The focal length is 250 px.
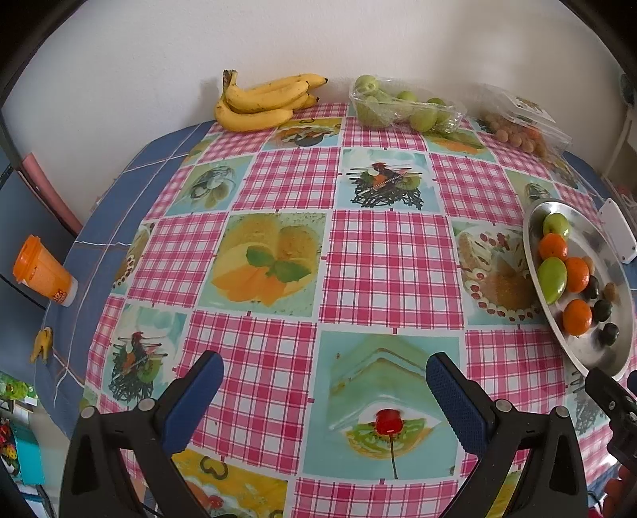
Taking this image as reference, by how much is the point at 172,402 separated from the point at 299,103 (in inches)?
18.88

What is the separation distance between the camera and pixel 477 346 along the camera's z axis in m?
0.170

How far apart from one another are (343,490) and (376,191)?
29.2 cm

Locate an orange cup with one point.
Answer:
(42, 271)

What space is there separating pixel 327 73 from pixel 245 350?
1.644ft

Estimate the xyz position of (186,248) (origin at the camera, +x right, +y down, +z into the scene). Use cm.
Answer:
(-16.2, -3.8, 25.8)

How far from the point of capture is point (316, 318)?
0.656 ft

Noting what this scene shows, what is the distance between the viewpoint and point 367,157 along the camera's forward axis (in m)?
0.295

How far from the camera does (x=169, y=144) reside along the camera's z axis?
442 millimetres

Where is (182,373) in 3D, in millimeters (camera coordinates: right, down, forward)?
(-128, 85, 185)

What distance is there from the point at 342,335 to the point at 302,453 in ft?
0.324

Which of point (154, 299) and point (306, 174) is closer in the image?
point (154, 299)

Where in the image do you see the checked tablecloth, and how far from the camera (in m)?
[287,179], 0.291 m

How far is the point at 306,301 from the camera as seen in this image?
0.683 ft

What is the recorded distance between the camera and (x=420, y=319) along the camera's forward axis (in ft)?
0.619

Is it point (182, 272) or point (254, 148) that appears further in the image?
point (254, 148)

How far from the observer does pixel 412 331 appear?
0.185m

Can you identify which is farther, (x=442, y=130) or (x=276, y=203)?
(x=442, y=130)

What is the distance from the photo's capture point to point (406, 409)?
155mm
